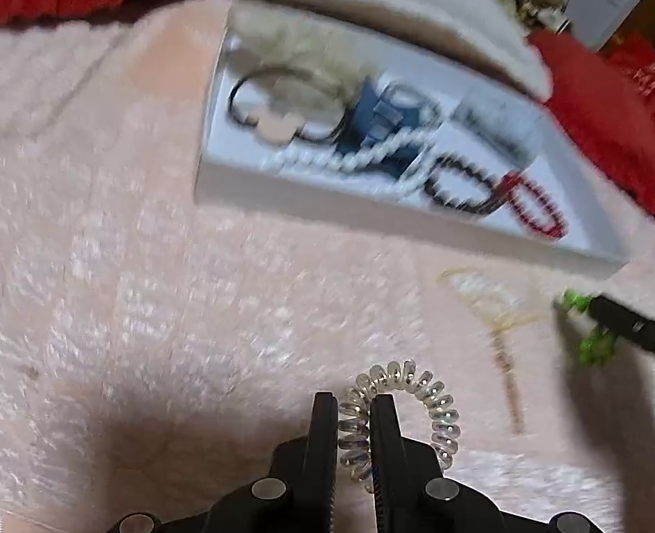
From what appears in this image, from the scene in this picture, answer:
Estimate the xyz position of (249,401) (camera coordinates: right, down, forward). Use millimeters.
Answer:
(-32, 53, 163)

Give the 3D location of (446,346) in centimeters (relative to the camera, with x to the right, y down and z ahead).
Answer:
(6.1, 4.1, 21.3)

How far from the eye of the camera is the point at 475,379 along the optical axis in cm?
20.8

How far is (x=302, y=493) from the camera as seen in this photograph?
0.08 meters

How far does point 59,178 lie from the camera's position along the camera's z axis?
0.19 meters

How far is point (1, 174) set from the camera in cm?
17.5

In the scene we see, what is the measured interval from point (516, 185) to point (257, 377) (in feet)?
0.89

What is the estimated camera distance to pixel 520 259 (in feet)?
0.91

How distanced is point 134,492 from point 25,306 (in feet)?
0.29

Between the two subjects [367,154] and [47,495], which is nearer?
[47,495]

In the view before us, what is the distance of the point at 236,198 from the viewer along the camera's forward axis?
0.21m

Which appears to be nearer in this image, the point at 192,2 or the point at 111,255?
the point at 111,255

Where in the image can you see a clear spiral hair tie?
(429,402)

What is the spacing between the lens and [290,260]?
0.21 meters

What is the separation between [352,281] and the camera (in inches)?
8.47

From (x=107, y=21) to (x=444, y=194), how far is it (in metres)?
0.31

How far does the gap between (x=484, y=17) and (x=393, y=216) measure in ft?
1.10

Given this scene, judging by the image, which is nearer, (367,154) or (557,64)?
(367,154)
